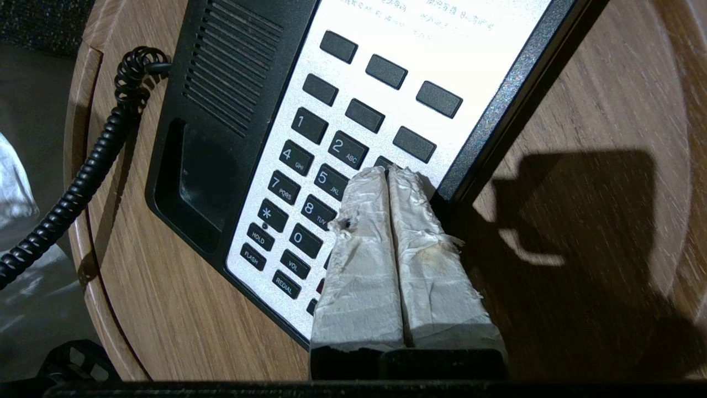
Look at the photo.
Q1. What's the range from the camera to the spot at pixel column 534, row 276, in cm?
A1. 15 cm

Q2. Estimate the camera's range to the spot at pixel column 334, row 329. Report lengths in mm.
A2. 70 mm

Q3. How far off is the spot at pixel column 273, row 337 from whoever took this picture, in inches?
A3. 8 in

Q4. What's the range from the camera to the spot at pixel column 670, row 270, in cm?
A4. 13 cm

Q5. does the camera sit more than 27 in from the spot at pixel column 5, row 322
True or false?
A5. False

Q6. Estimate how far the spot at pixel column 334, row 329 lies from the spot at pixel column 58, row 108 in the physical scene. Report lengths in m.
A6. 0.50 m

